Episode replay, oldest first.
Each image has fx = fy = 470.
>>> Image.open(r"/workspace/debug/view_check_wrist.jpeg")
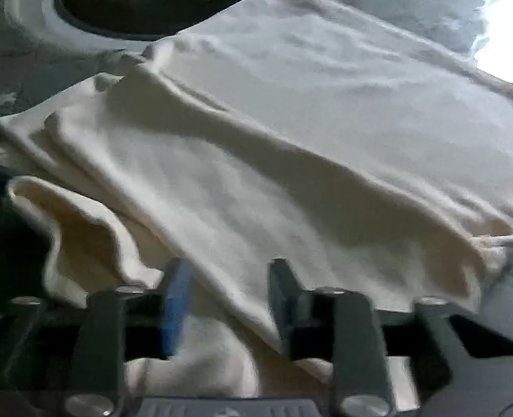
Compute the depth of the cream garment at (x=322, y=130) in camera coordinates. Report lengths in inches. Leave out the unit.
10.9

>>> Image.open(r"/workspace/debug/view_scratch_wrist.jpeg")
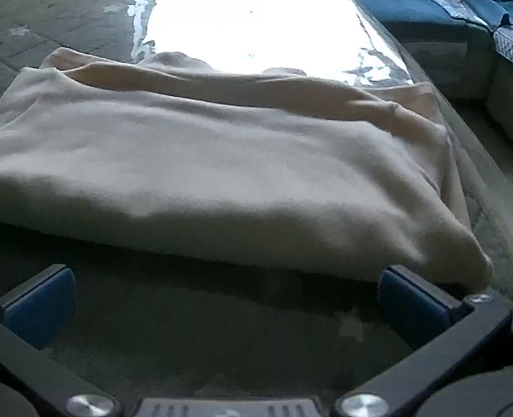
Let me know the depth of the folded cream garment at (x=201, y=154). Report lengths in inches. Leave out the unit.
8.5

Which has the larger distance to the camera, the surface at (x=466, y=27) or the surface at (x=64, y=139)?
surface at (x=466, y=27)

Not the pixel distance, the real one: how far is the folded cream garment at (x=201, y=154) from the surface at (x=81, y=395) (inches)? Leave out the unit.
6.5

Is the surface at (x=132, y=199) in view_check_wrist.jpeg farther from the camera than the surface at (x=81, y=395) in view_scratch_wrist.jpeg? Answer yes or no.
Yes

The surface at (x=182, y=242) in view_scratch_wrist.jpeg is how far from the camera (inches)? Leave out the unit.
7.1

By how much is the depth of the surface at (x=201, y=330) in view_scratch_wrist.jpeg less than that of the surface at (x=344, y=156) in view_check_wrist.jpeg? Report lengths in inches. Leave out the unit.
3.5

